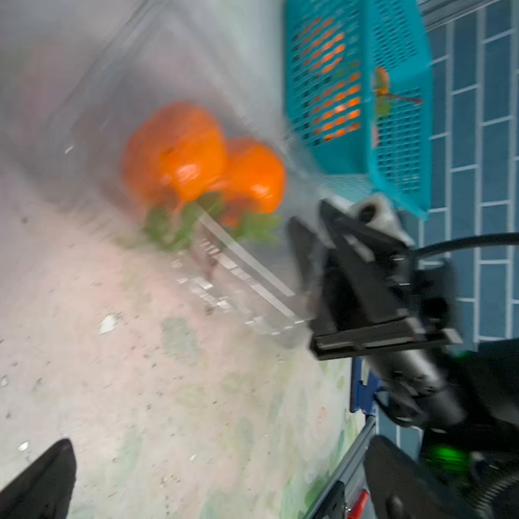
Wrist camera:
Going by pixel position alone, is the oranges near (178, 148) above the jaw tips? Yes.
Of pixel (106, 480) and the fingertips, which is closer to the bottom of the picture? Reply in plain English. Pixel (106, 480) is closer to the bottom edge than the fingertips.
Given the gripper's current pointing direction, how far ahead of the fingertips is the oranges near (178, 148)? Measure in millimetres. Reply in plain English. Along the tool axis, the oranges near (178, 148) sits beyond the tool tip by 113 millimetres.
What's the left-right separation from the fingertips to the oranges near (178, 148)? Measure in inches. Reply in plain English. To be in line with the oranges near (178, 148), the fingertips should slide 0.9 inches left.
